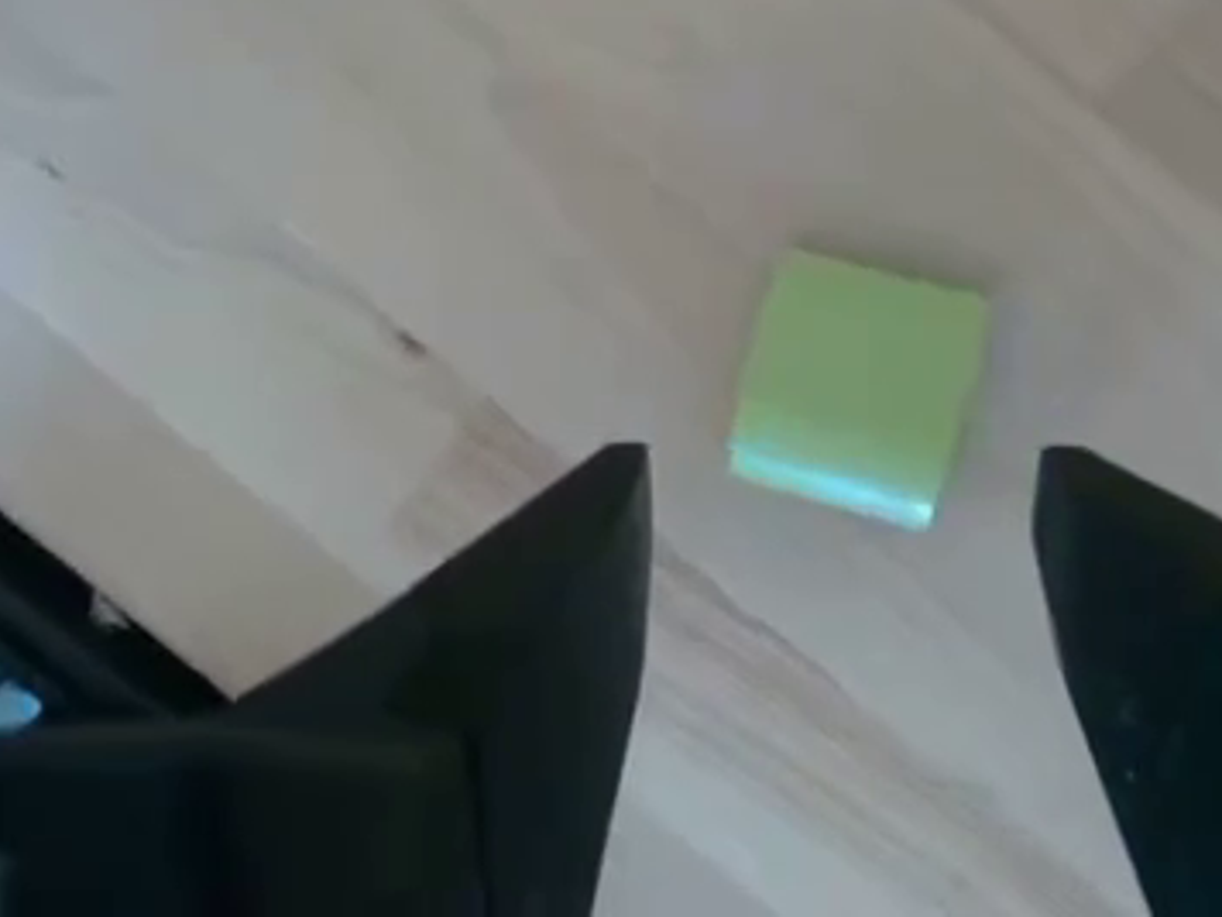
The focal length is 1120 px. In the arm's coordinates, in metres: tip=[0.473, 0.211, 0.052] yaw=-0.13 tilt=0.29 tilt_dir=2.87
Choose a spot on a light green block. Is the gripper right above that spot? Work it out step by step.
Light green block: at (870, 345)
Spot straight below the gripper: (938, 329)
Error right in the image ≈ -0.010 m
Error up in the image ≈ -0.003 m
Image right, in the arm's axes = (cos(yaw), sin(yaw)) = (cos(-0.13), sin(-0.13)) = (0.992, -0.130)
Image up, in the arm's axes = (-sin(yaw), cos(yaw)) = (0.130, 0.992)
Move = error right × image right + error up × image up = -0.010 × (0.992, -0.130) + (-0.003) × (0.130, 0.992) = (-0.010, -0.002) m
Goal = tip + move = (0.473, 0.211) + (-0.010, -0.002) = (0.463, 0.209) m
Length of the move = √((-0.010)² + (-0.002)²) = 0.010 m
Lined up (within 0.02 m)? 0.010 < 0.02, so yes
